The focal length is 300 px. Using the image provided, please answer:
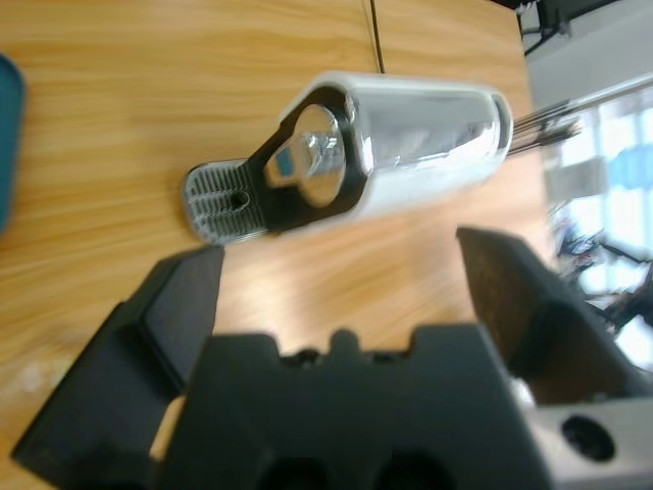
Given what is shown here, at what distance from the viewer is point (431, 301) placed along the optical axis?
570 millimetres

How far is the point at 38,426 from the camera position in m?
0.052

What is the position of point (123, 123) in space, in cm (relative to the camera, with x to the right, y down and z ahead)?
(-20.3, -13.7, 29.1)

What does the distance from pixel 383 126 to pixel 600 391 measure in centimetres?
17.5

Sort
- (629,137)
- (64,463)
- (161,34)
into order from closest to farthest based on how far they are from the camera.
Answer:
1. (64,463)
2. (161,34)
3. (629,137)

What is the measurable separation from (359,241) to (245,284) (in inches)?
7.47

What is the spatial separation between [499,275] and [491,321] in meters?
0.015

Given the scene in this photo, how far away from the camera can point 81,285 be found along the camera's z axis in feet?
0.888

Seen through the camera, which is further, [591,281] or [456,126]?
[591,281]

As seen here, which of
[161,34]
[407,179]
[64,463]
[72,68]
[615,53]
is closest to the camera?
[64,463]

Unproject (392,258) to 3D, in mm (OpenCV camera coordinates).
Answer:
(99, -10, 508)

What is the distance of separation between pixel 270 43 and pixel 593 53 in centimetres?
223.2

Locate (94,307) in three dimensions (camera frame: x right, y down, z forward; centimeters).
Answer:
(-21.9, 3.9, 27.6)

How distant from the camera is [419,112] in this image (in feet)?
0.689

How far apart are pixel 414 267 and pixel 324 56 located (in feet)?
1.178

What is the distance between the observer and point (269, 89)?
1.253ft

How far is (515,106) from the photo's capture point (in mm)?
776

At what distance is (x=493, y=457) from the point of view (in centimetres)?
3.9

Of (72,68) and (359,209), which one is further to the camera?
(72,68)

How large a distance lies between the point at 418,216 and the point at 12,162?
522 mm

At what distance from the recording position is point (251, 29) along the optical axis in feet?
1.211

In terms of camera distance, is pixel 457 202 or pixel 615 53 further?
pixel 615 53

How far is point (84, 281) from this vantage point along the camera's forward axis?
0.272 metres
